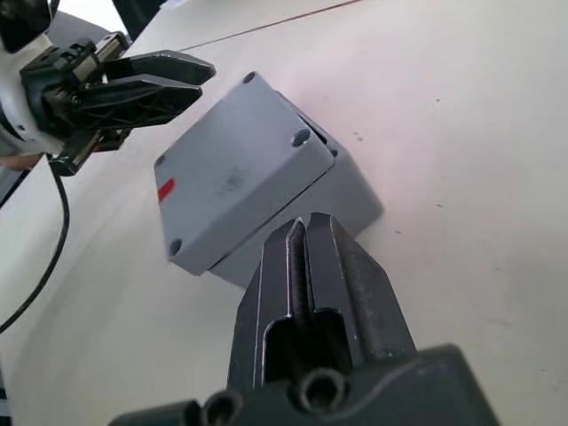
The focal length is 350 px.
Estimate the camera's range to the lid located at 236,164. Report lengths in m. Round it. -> 0.14 meters.
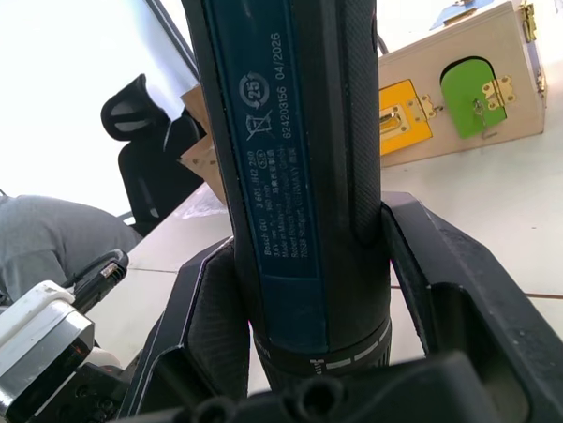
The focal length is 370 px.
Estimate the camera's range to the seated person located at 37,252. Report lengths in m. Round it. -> 0.89 meters.
